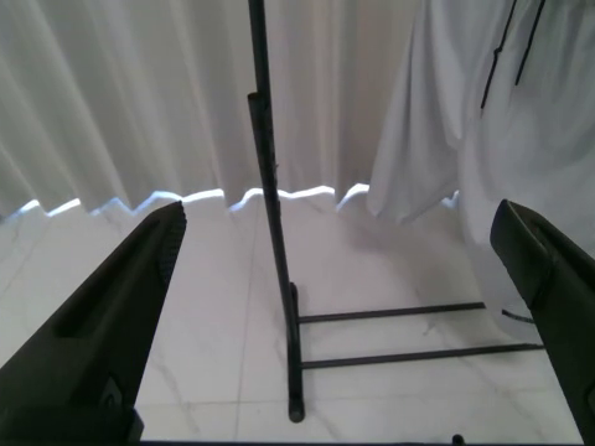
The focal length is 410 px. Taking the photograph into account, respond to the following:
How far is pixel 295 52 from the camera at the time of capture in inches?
49.22

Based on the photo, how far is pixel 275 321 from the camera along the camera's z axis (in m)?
1.207

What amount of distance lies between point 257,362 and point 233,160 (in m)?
0.744

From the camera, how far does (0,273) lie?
141.3 centimetres

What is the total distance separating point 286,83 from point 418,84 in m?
0.691

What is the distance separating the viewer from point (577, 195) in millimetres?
605

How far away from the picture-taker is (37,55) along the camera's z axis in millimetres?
1204

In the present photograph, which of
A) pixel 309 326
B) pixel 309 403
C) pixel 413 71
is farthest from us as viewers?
pixel 309 326

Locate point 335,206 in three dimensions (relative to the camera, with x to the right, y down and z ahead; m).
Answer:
(0.151, -0.064, 1.573)

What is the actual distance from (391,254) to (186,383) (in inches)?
29.69

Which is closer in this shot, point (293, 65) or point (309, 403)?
point (309, 403)

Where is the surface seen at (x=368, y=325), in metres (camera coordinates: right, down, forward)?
(0.211, 0.300, 1.178)

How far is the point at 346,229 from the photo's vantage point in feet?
4.839

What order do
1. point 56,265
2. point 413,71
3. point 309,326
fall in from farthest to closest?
point 56,265
point 309,326
point 413,71

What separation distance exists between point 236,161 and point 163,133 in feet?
0.900

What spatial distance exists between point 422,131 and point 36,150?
1.345 m

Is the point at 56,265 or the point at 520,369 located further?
the point at 56,265

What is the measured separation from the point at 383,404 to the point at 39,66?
1.383 meters

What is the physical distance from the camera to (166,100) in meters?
1.357

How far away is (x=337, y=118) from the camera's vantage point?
1.388 meters

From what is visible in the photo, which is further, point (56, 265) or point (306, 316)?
point (56, 265)

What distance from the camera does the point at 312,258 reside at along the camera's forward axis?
1381 millimetres

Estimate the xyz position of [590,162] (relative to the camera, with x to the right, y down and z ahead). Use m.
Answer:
(0.427, -0.087, 0.571)
